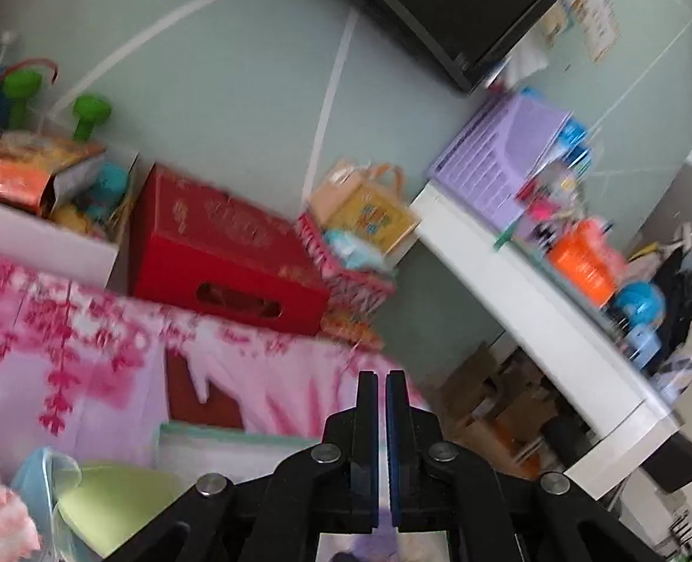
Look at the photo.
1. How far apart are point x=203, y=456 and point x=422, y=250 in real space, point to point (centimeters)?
94.2cm
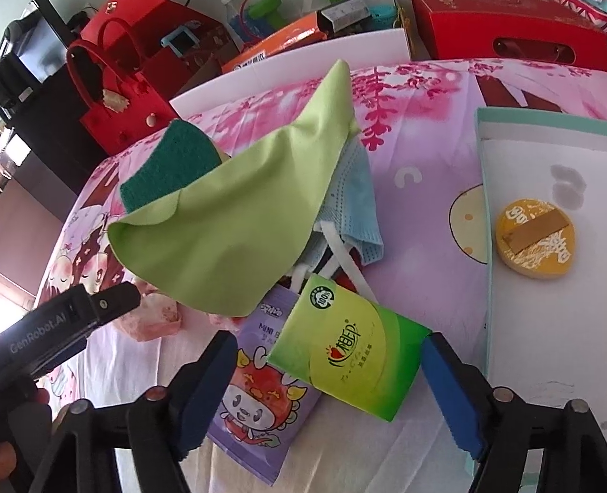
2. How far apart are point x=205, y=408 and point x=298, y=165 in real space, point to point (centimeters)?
12.1cm
